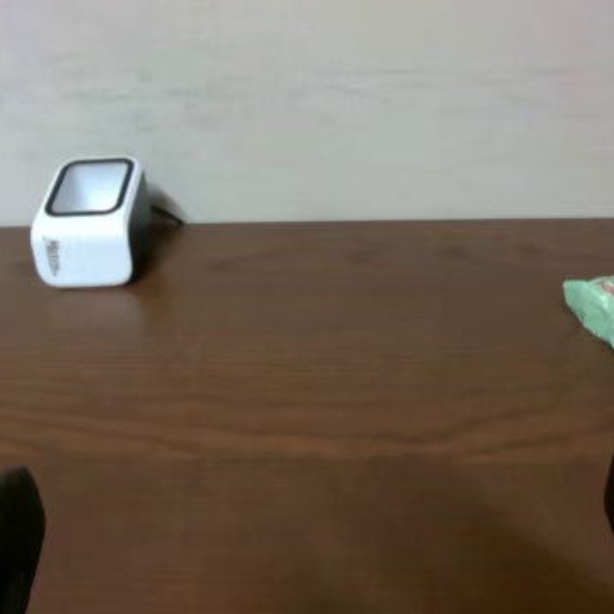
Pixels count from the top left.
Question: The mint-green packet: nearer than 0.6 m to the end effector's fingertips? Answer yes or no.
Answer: yes

